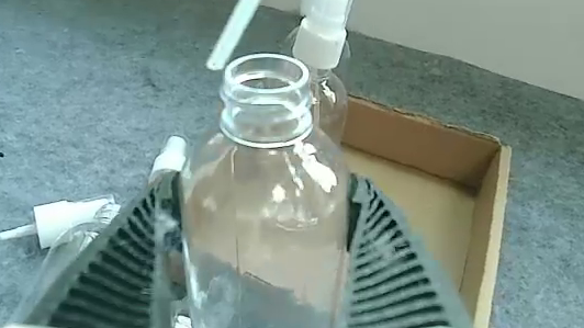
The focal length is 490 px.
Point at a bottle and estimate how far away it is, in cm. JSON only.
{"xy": [265, 183], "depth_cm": 10.0}
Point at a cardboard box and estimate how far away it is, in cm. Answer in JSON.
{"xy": [442, 172], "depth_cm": 32.7}
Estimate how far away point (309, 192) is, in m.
0.100
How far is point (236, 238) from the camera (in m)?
0.103
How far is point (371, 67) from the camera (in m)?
0.448
